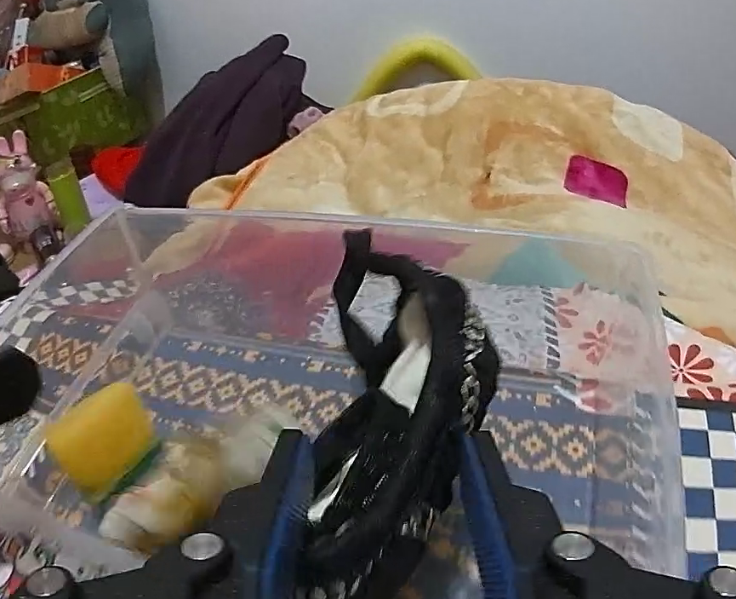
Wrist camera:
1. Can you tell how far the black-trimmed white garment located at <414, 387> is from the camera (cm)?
Approx. 13.0 centimetres
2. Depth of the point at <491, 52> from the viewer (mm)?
Approx. 1334 millimetres
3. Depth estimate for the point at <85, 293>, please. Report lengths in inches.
Approx. 9.2 inches
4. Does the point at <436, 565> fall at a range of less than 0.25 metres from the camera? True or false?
True
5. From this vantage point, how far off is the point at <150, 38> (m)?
Approx. 1.465 metres
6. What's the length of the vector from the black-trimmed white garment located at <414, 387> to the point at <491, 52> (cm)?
Approx. 143.9 centimetres
